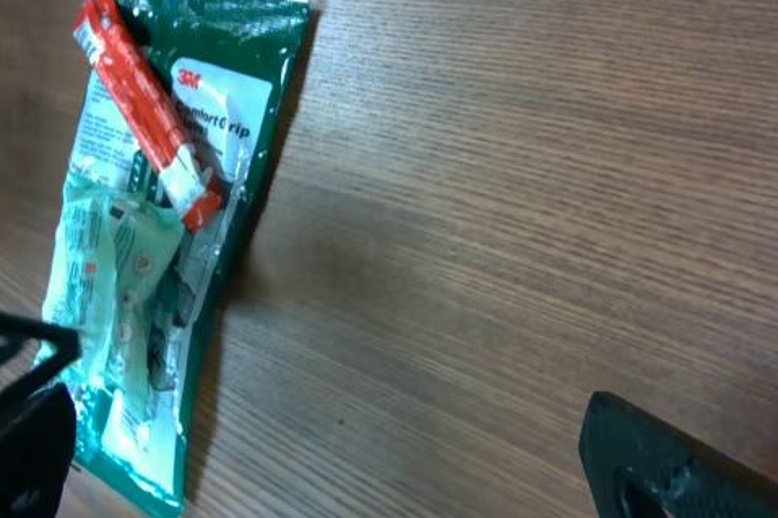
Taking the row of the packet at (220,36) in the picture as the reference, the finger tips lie below it.
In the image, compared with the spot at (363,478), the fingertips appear higher.
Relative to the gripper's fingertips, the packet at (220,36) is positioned 55 mm to the left, 48 mm up and 206 mm forward.
